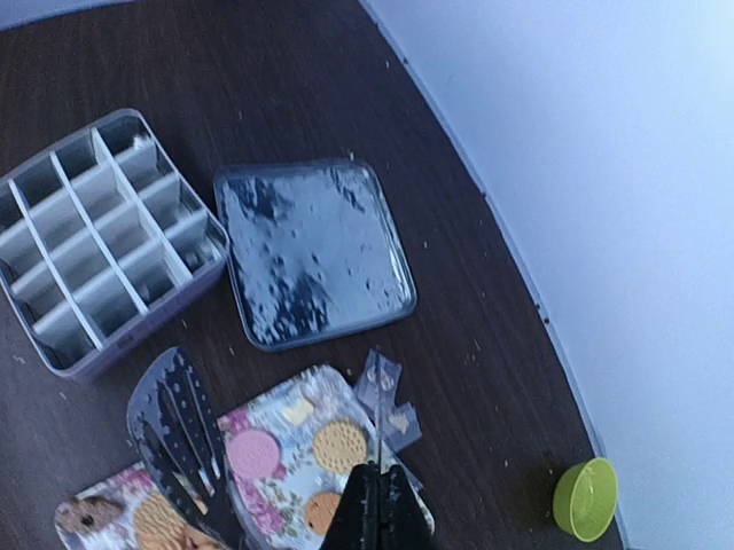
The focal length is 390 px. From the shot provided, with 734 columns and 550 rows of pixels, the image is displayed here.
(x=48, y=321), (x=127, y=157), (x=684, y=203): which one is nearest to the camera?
(x=48, y=321)

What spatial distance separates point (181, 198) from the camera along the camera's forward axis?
0.322m

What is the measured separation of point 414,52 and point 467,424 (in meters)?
0.566

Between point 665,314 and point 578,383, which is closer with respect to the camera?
point 665,314

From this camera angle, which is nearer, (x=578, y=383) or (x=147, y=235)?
(x=147, y=235)

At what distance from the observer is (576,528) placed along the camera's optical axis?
0.383m

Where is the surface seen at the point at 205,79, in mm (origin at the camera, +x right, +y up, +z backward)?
(-203, 234, -404)

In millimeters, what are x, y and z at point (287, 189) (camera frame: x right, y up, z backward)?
(-90, 87, -400)

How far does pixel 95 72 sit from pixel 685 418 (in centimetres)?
86.0

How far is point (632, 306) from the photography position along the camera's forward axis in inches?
16.28

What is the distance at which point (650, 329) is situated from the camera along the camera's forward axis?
1.304ft

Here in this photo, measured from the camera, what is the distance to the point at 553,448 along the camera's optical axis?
0.441 meters

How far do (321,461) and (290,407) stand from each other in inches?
2.15

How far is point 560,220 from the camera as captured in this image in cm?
47.2

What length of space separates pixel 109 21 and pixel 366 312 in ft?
1.713

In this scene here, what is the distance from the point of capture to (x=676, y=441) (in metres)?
0.384

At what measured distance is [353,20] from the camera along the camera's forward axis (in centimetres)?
56.4
